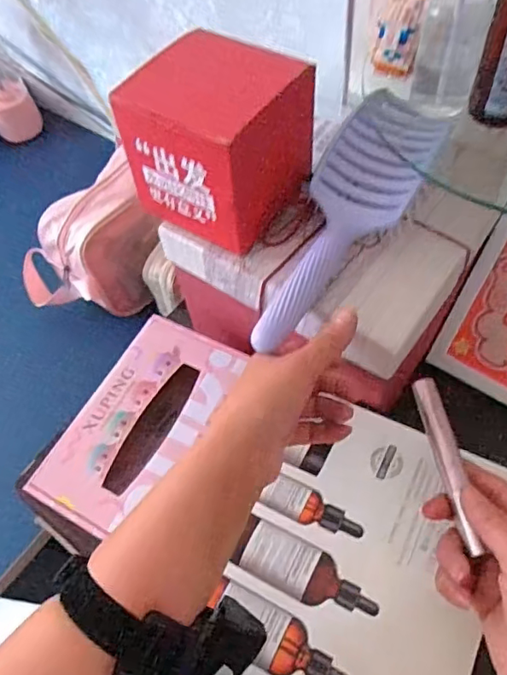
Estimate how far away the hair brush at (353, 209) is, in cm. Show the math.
Edge pixels: (406, 101), (266, 354)
True size across the line of sight: about 20.9 cm
Apparent size = sqrt((406 - 266)^2 + (354 - 101)^2) = 289 px
Focal length: about 540 px
Distance from the camera = focal length * true size / apparent size = 540 * 20.9 / 289 = 39.1 cm
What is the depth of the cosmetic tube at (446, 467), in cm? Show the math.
Edge pixels: (421, 378), (480, 557)
True size across the line of sight: about 12.0 cm
Apparent size = sqrt((480 - 421)^2 + (557 - 378)^2) = 188 px
Distance from the camera = focal length * true size / apparent size = 540 * 12.0 / 188 = 34.5 cm
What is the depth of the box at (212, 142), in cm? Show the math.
Edge pixels: (215, 32), (215, 245)
True size across the line of sight: about 15.2 cm
Apparent size = 245 - 32 = 213 px
Distance from the camera = focal length * true size / apparent size = 540 * 15.2 / 213 = 38.5 cm
